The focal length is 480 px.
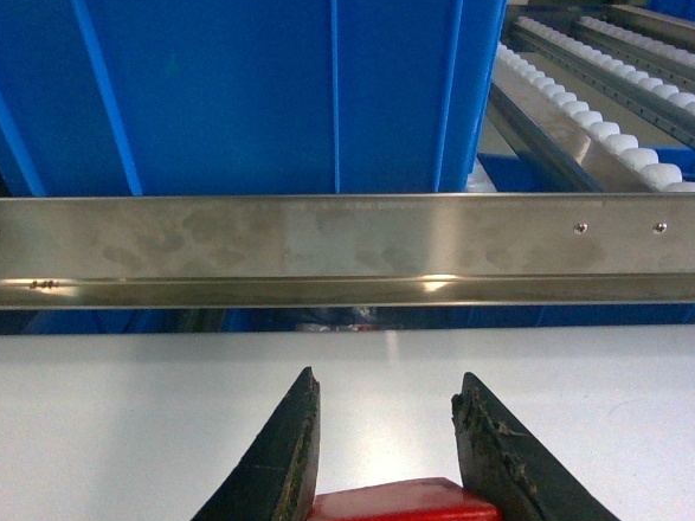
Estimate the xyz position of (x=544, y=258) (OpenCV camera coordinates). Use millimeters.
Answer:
(142, -1, 342)

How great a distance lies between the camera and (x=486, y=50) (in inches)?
10.53

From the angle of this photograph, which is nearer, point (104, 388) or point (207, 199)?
point (207, 199)

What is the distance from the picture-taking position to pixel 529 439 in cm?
7.5

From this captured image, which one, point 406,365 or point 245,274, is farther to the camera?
point 406,365

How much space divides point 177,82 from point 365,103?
110mm

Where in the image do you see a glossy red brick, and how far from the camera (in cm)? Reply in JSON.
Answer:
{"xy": [407, 518], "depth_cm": 6.8}

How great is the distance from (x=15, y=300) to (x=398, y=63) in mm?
326

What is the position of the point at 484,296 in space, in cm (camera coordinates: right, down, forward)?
(10.4, 2.7, 35.7)

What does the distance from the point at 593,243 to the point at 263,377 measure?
285mm

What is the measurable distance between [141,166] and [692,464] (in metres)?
0.456

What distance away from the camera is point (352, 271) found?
342mm

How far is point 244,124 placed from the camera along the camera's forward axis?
288mm

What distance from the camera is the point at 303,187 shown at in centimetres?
31.2

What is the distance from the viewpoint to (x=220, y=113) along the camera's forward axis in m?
0.284

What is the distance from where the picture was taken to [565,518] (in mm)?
61

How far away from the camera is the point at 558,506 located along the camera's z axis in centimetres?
6.2

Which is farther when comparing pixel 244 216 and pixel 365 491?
pixel 244 216
